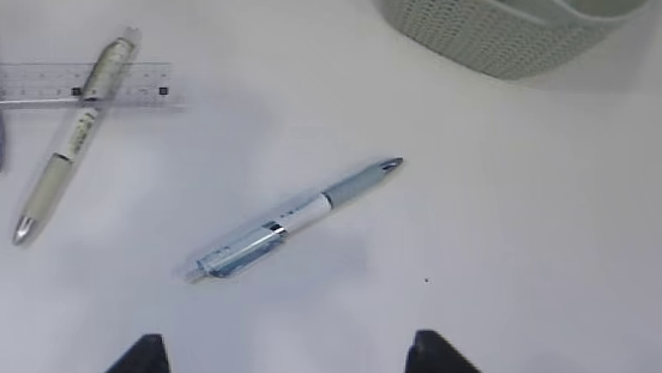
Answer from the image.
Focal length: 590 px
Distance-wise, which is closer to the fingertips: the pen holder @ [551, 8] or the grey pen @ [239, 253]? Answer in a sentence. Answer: The fingertips lie closer to one of the pen holder @ [551, 8] and the grey pen @ [239, 253]: the grey pen.
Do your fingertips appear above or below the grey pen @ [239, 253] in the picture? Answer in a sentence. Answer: In the picture, the fingertips are below the grey pen @ [239, 253].
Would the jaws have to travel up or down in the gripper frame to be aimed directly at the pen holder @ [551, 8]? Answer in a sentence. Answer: To aim directly at the pen holder @ [551, 8], the end effector must shift, in its own frame, up.
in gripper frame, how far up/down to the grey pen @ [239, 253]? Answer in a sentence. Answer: The TCP, moving up or down in the gripper's own frame to center on the grey pen @ [239, 253], needs to go 7.8 cm down.
